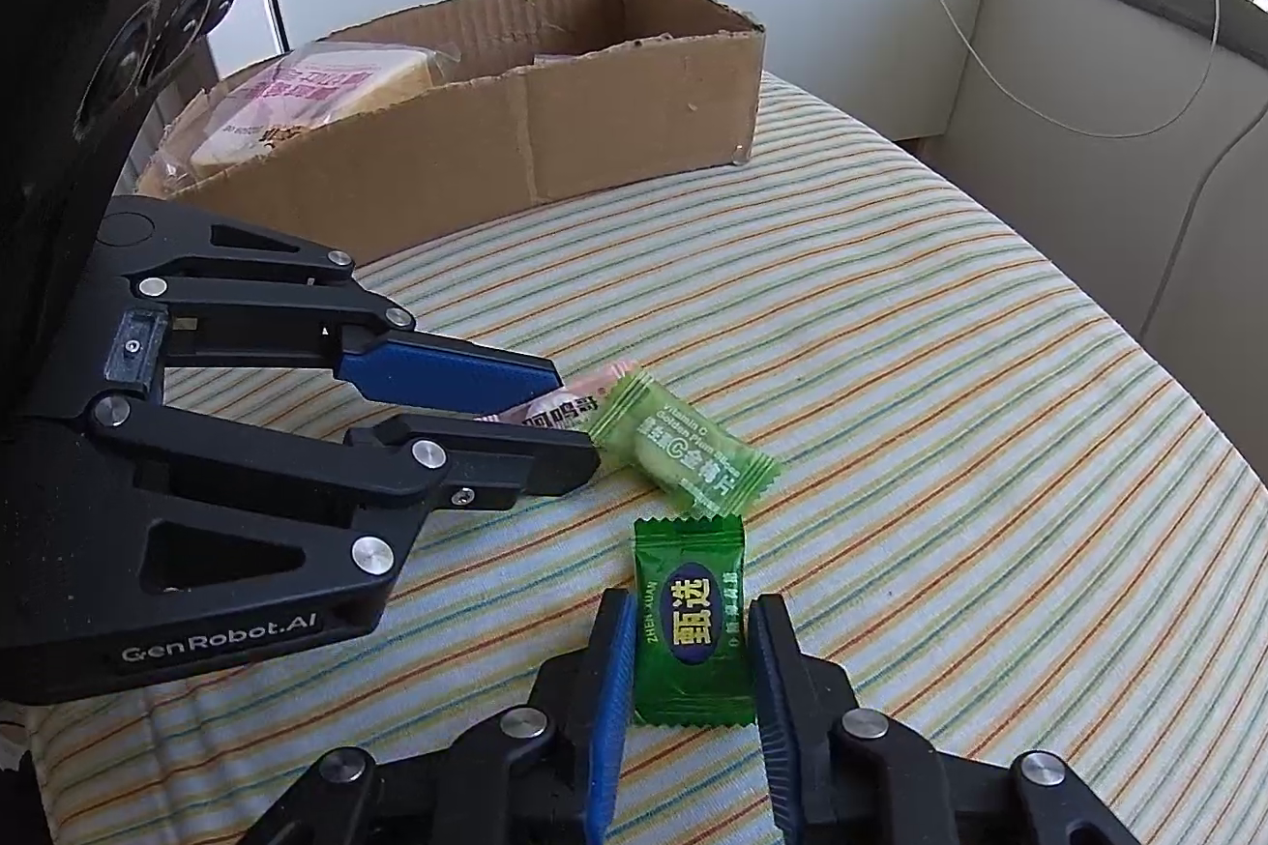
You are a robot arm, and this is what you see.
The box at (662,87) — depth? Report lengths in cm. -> 19 cm
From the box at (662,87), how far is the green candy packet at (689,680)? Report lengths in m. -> 0.19 m
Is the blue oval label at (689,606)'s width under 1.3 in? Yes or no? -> yes
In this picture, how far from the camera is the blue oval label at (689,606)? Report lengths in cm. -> 12 cm
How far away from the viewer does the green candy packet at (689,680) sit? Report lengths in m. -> 0.11 m
